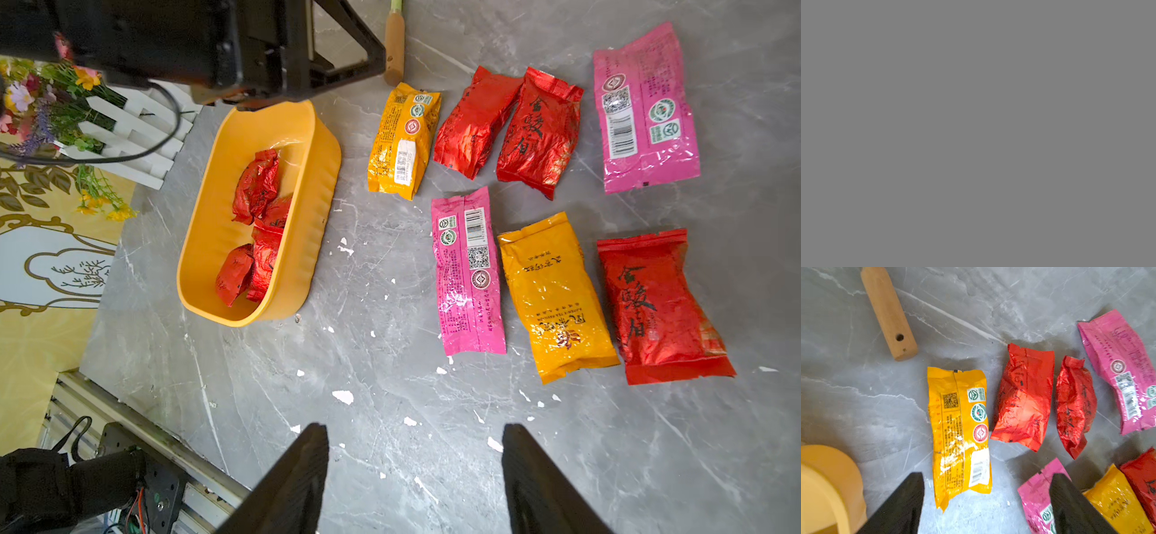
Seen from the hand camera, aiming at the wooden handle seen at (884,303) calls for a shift up.
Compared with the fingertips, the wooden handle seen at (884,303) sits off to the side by 87 mm to the left.
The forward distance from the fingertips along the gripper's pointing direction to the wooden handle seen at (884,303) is 116 mm.
